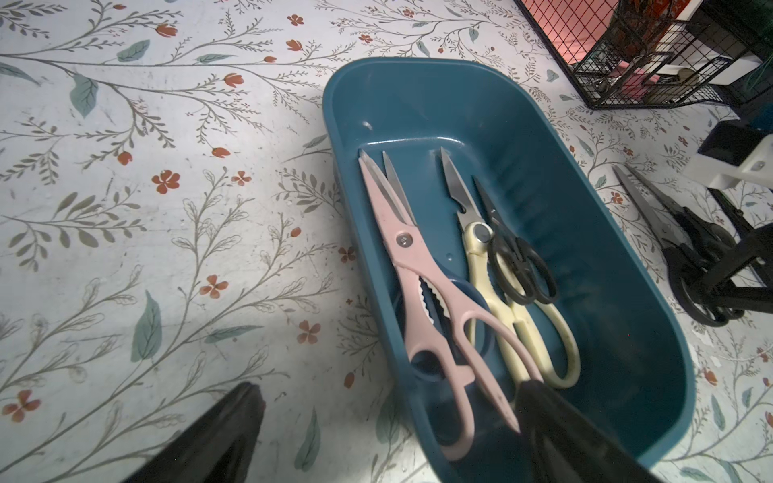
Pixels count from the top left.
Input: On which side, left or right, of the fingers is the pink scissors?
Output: right
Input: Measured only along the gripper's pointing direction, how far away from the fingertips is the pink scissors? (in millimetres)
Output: 90 mm
